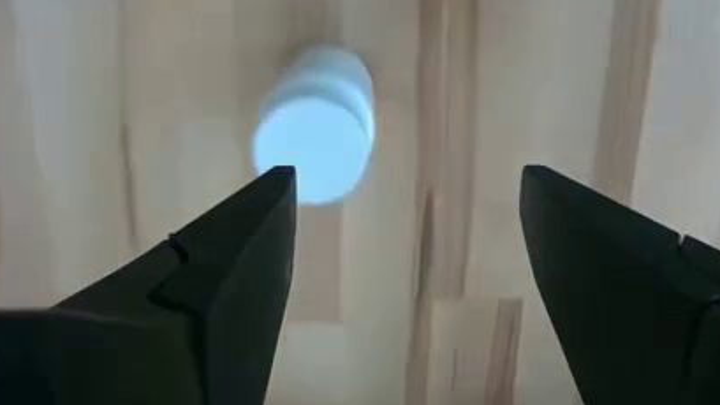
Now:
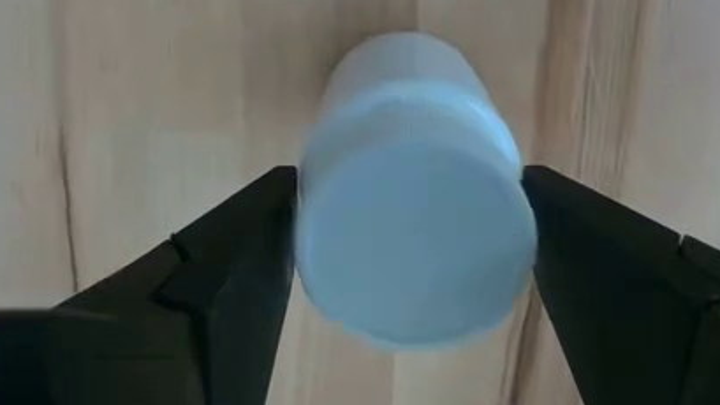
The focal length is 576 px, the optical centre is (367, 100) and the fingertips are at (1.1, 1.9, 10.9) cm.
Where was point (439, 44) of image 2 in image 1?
[349, 57]
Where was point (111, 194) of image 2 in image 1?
[154, 162]
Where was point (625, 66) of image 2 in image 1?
[469, 73]
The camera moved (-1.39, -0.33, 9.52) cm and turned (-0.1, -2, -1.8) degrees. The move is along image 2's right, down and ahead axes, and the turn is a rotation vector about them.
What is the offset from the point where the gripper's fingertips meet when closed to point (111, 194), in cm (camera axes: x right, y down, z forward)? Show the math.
In image 1: (154, 162)
Lens distortion: small
With the camera's turn undone = (154, 162) rotated by (0.1, 2, 1.8) degrees = (175, 154)
Parallax in x = 175 − 111 = 64 px
Pixels from centre = 175 − 367 = -192 px
Depth = (focal length × move right − pixels from centre × move ahead) ÷ parallax = (576 × (-1.39) − (-192) × 9.52) ÷ 64 = (-800.64 − (-1827.84)) ÷ 64 = 1027.2 ÷ 64 = 16.1 cm
Right of the camera = (x − centre x) × depth ÷ focal length = (111 − 367) × 16.1 ÷ 576 = -7.2 cm
Down from the camera = (y − centre y) × depth ÷ focal length = (194 − 100) × 16.1 ÷ 576 = 2.6 cm
From the fingertips = (right, down, depth) − fingertips = (-7.2, 2.6, 16.1) − (1.1, 1.9, 10.9) = (-8.3, 0.7, 5.2) cm
Would the fingertips close on that exact spot? no
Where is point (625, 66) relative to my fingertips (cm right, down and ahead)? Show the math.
In image 1: (469, 73)
Lens distortion: small
With the camera's turn undone = (469, 73) rotated by (0.1, 2, 1.8) degrees = (491, 75)
Parallax in x = 491 − 625 = -134 px
Pixels from centre = 491 − 367 = 124 px
Depth = (focal length × move right − pixels from centre × move ahead) ÷ parallax = (576 × (-1.39) − 124 × 9.52) ÷ (-134) = (-800.64 − 1180.48) ÷ (-134) = -1981.12 ÷ (-134) = 14.8 cm
Right of the camera = (x − centre x) × depth ÷ focal length = (625 − 367) × 14.8 ÷ 576 = 6.6 cm
Down from the camera = (y − centre y) × depth ÷ focal length = (66 − 100) × 14.8 ÷ 576 = -0.9 cm
From the fingertips = (right, down, depth) − fingertips = (6.6, -0.9, 14.8) − (1.1, 1.9, 10.9) = (5.5, -2.8, 3.9) cm
Would the fingertips close on that exact spot? no
